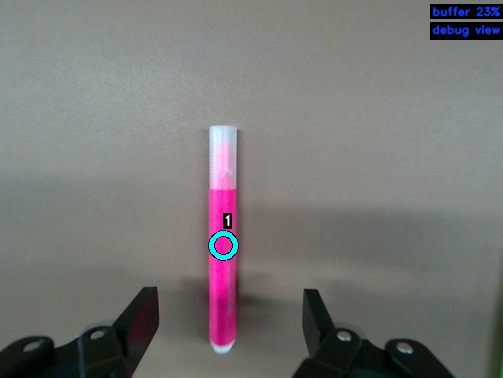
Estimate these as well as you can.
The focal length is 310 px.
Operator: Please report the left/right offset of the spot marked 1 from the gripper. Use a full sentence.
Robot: The lateral offset of the spot marked 1 from the gripper fingertips is 0.006m left.
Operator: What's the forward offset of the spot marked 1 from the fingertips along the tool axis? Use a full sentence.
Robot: The approach-axis offset between the TCP and the spot marked 1 is 0.011m.
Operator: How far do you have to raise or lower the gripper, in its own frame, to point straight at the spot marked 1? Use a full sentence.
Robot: Measured in the wrist cam image, the spot marked 1's vertical distance from the end effector's aim line is 0.028m up.
